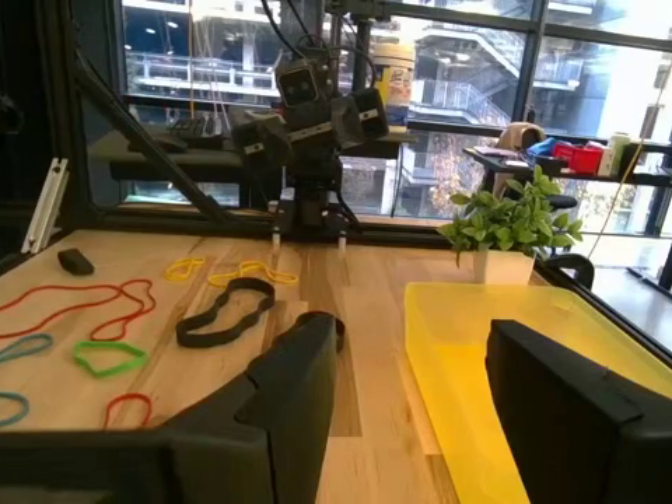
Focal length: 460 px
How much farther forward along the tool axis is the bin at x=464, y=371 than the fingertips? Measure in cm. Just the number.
27.3
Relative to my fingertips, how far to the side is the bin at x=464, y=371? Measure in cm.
7.3 to the right
